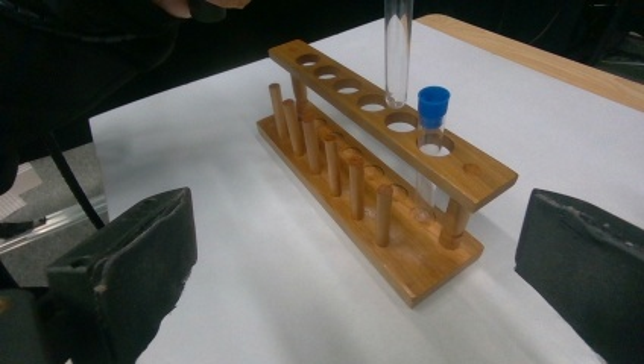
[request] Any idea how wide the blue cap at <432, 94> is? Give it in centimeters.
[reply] 1.5 centimeters
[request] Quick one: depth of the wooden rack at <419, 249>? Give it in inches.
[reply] 9.1 inches
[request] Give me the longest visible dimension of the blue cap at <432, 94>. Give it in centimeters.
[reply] 2.2 centimeters
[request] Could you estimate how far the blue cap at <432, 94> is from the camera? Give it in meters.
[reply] 0.176 meters
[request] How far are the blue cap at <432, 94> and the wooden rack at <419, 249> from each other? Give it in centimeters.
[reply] 11.0 centimeters
